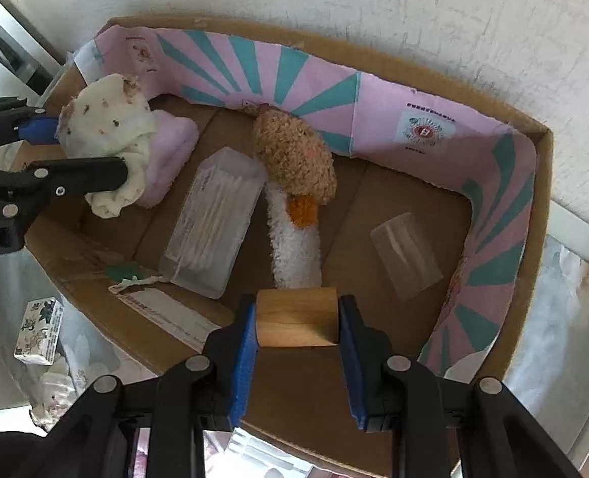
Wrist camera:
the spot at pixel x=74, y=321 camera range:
0.247 m
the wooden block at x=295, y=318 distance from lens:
0.108 m
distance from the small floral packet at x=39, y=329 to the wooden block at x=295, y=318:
0.300 m
